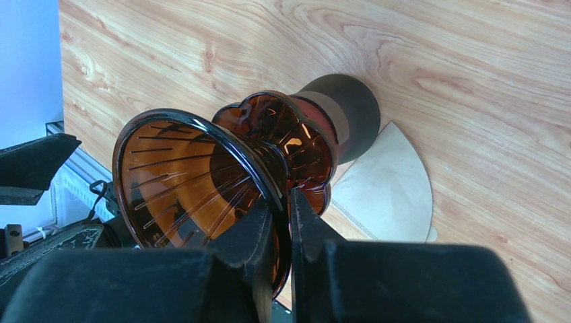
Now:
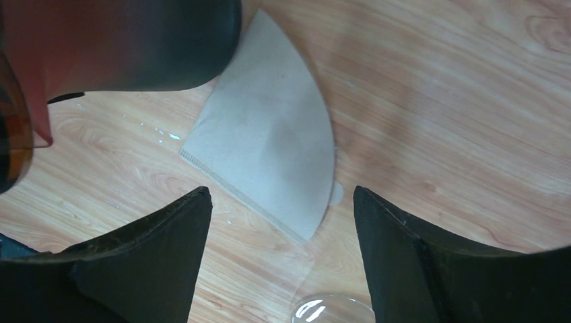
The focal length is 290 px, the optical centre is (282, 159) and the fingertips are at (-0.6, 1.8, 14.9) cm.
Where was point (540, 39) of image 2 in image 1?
out of view
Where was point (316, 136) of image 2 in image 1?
[421, 197]
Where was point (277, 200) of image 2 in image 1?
[389, 234]
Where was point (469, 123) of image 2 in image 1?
[531, 200]
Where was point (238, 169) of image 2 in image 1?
[364, 212]
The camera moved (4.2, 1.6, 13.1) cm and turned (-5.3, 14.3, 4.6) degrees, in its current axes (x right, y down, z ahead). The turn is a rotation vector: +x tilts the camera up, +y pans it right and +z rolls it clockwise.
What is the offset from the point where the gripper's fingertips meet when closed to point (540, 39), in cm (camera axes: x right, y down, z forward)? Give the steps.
In image 1: out of view, so can't triangulate
Depth by eye ≈ 13.8 cm
Right of the camera ≈ 12.4 cm
Down from the camera ≈ -5.8 cm
Offset = (right, down, depth) - fingertips = (12.4, -5.8, 13.8) - (-0.6, 1.8, 14.9) = (13.0, -7.6, -1.1) cm
Between the fingers? no
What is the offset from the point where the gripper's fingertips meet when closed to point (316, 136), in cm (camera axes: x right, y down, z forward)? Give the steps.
In image 1: (421, 197)
Lens distortion: small
Corrected for the turn = (421, 197) rotated by (5.3, -14.3, -4.6) degrees = (341, 160)
Parallax in x = 341 - 316 = 25 px
Pixels from centre = 341 - 282 = 59 px
Depth = (focal length * move right - pixels from centre * move ahead) / parallax = (290 * 4.2 - 59 * 13.1) / 25 = (1218 - 772.9) / 25 = 445.1 / 25 = 17.8 cm
Right of the camera = (x - centre x) * depth / focal length = (316 - 282) * 17.8 / 290 = 2.1 cm
Down from the camera = (y - centre y) * depth / focal length = (136 - 159) * 17.8 / 290 = -1.4 cm
Offset = (right, down, depth) - fingertips = (2.1, -1.4, 17.8) - (-0.6, 1.8, 14.9) = (2.7, -3.2, 2.9) cm
Between the fingers? no
